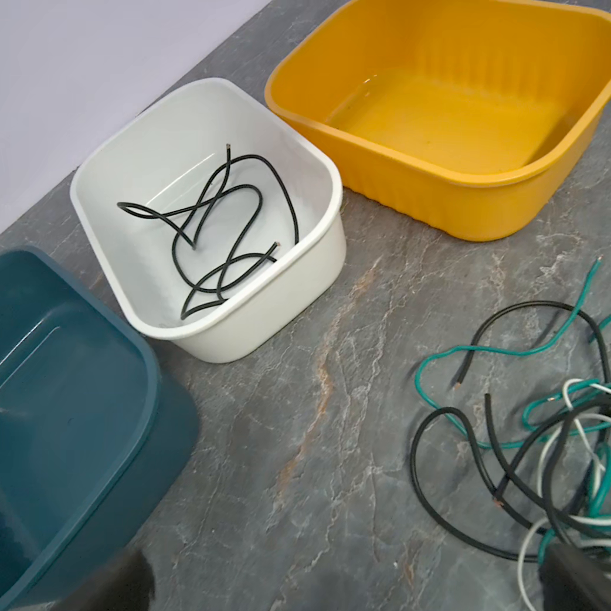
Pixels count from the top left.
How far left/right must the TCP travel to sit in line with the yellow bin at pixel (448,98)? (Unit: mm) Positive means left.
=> -106
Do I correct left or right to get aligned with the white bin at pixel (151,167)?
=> left
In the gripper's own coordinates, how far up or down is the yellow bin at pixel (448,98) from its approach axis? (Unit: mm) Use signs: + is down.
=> -114
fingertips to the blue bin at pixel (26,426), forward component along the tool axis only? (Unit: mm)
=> 196
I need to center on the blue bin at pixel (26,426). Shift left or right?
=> left
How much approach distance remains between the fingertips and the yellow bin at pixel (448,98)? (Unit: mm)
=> 349
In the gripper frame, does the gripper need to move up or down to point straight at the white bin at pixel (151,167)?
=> up
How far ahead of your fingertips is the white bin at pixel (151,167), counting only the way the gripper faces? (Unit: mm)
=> 353
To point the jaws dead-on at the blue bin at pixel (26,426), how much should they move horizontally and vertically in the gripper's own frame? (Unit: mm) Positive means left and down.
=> 244, 107
